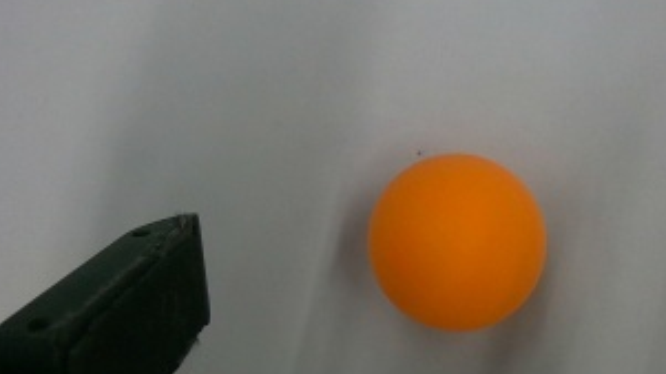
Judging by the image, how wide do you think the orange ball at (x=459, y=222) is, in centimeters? 4.1 centimeters
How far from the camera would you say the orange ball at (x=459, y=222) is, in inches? 4.1 inches
